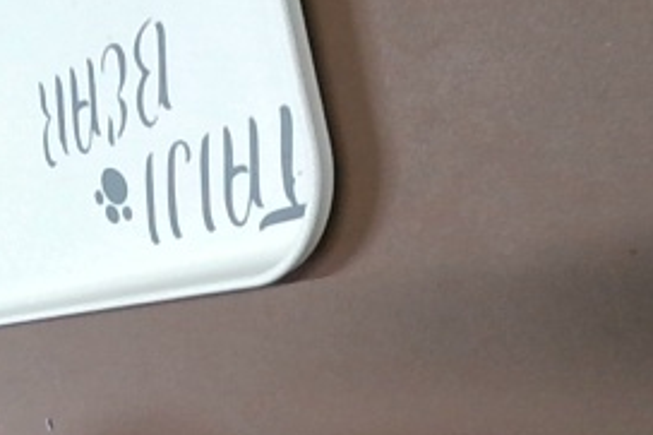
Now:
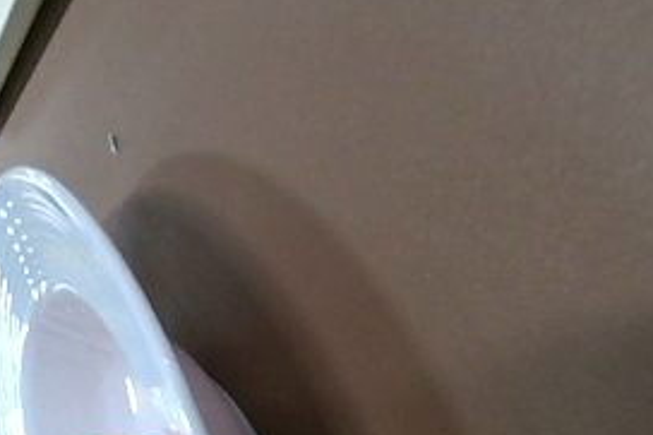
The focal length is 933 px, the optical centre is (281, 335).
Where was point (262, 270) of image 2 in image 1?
out of view
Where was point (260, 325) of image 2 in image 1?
out of view
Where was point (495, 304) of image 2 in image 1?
out of view
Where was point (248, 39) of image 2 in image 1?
out of view
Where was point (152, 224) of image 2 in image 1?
out of view
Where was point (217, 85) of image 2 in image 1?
out of view
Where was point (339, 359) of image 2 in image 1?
out of view
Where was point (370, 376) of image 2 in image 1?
out of view
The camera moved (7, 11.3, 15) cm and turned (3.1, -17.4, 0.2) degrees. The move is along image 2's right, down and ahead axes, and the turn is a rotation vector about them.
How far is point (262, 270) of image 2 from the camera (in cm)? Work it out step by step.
Same point in image 1: out of view, so can't triangulate
Depth by eye ≈ 19.3 cm
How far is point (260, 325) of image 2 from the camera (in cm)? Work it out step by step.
Same point in image 1: out of view, so can't triangulate
Depth by eye ≈ 19.9 cm
